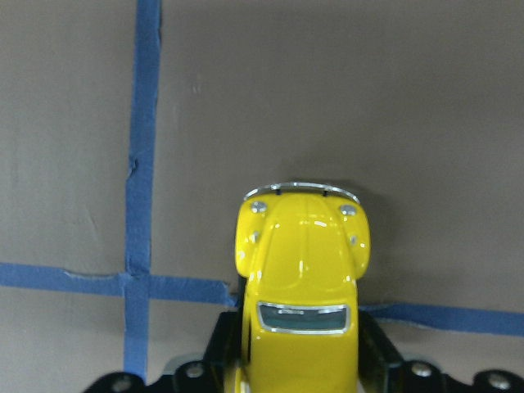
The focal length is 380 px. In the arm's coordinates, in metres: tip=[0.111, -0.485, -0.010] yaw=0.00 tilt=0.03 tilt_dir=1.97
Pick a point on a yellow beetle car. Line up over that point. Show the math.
Yellow beetle car: at (303, 241)
Where the gripper would land: (293, 334)
Gap right in the picture ≈ 0.002 m
Gap up in the picture ≈ 0.046 m
Picture right, in the arm's axes = (cos(yaw), sin(yaw)) = (cos(0.00), sin(0.00)) = (1.000, 0.000)
Picture up, in the arm's axes = (-sin(yaw), cos(yaw)) = (0.000, 1.000)
Move = gap right × picture right + gap up × picture up = 0.002 × (1.000, 0.000) + 0.046 × (0.000, 1.000) = (0.002, 0.046) m
New position = tip + move = (0.111, -0.485) + (0.002, 0.046) = (0.113, -0.439) m
Distance to move = √(0.002² + 0.046²) = 0.046 m
Lined up to begin with (within 0.02 m)? 0.046 ≥ 0.02, so no
